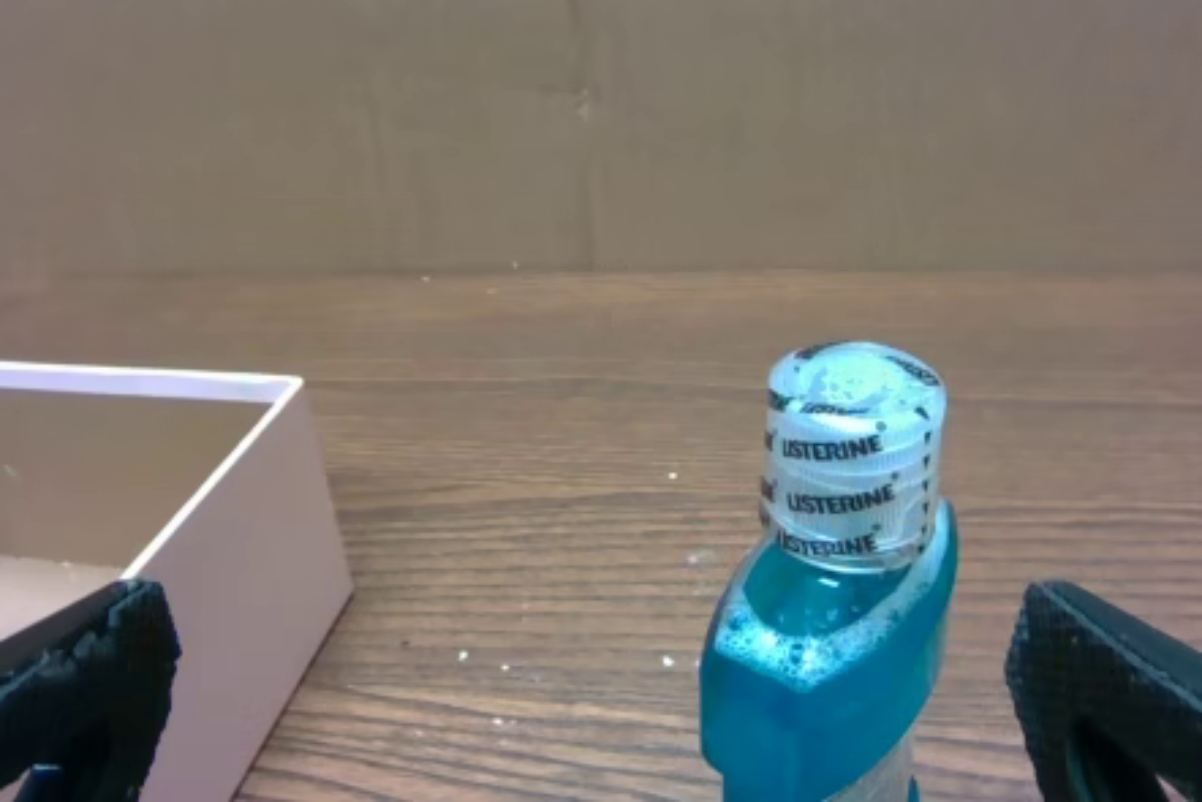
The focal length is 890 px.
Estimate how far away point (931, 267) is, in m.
0.596
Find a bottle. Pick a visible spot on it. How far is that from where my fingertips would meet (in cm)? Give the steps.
Where the fingertips would meet: at (577, 633), depth ~ 9.5 cm
Bottle: at (833, 613), depth ~ 15.5 cm
Ahead = object depth - fingertip depth = 15.5 - 9.5 = 6.0 cm
Right of the fingertips ~ 4.5 cm
Down from the fingertips ~ 1.9 cm
Distance = sqrt(ahead**2 + right**2 + down**2) = sqrt(6.0**2 + 4.5**2 + 1.9**2) = 7.7 cm
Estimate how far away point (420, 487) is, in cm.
42.3
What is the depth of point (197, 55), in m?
0.608
